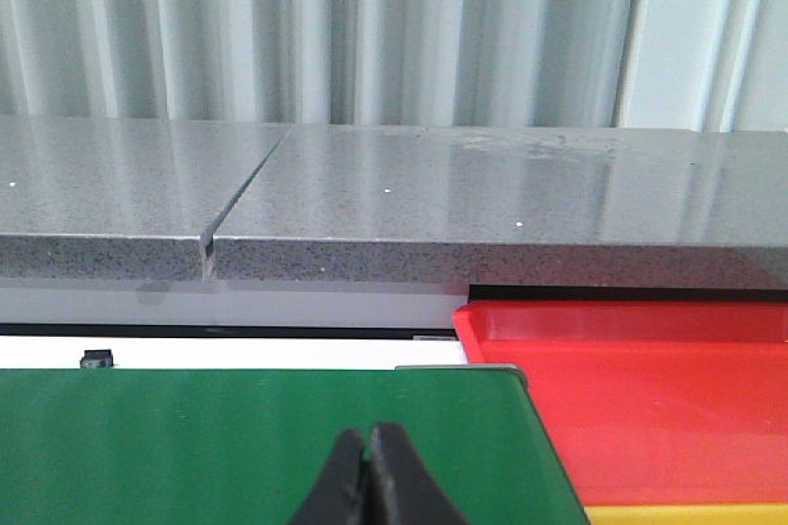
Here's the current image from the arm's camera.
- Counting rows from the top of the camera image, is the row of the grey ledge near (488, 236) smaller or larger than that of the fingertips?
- The row number is smaller for the grey ledge near (488, 236).
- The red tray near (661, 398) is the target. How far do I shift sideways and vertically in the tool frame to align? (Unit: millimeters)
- To center the red tray near (661, 398) on the tool axis, the gripper moves 218 mm right and 163 mm down.
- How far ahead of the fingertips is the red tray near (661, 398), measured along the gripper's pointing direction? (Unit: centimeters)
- Still 32.2 cm.
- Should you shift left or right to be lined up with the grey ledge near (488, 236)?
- Right, I think.
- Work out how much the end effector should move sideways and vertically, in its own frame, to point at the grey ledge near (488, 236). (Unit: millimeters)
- The in-plane displacement from the gripper axis to the grey ledge near (488, 236) amounts to 100 mm right and 62 mm down.
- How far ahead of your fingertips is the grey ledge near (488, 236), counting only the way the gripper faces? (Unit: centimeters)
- The grey ledge near (488, 236): 40.8 cm.
